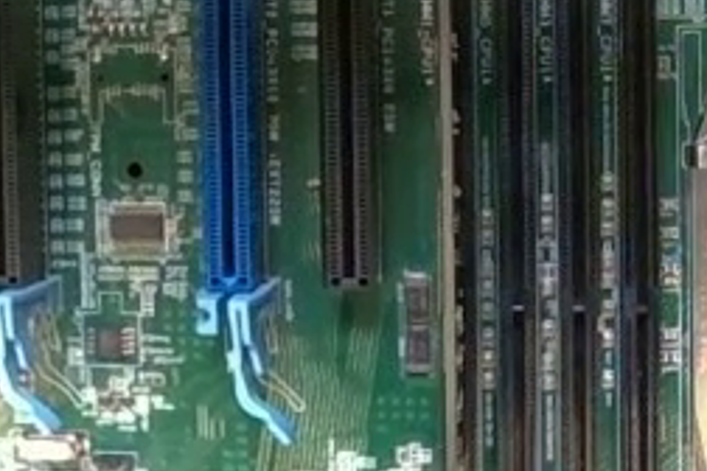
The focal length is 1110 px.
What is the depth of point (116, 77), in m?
0.200
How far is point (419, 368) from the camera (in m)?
0.195
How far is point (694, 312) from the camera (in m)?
0.188
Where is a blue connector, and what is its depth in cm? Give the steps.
Location: (9, 315)
Edges: (12, 291), (17, 414)
Size in the image = sqrt((17 - 12)**2 + (414 - 291)**2) = 123 px
Physical size ~ 2.1 cm
Distance = focal length * physical size / size in the image = 1110 * 2.1 / 123 = 19.0 cm
